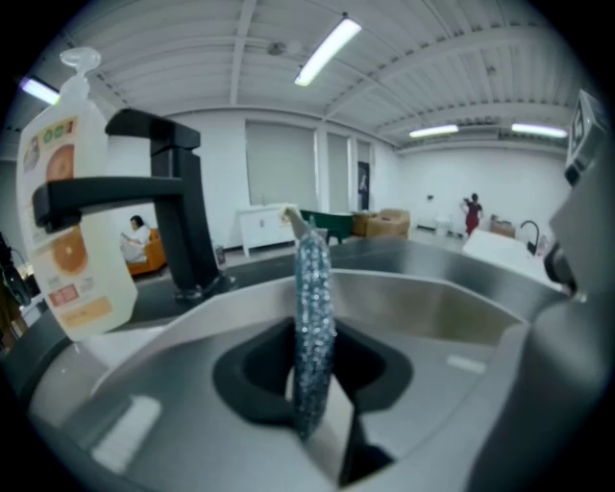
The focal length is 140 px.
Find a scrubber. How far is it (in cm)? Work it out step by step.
Pixel: (312, 316)
Endpoints: (295, 323), (334, 321)
Apparent size = sqrt((334 - 295)^2 + (323 - 321)^2) = 39 px
Actual size: about 2.2 cm
Distance = focal length * actual size / apparent size = 140 * 2.2 / 39 = 7.9 cm
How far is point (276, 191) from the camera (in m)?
2.789
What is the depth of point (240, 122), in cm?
206.4
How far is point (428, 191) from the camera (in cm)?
349.5
